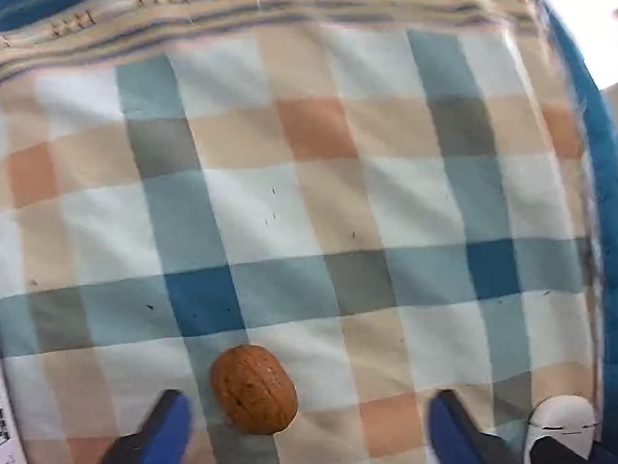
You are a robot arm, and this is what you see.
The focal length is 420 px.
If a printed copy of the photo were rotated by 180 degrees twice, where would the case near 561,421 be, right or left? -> Right
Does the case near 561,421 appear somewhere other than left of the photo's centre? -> Yes
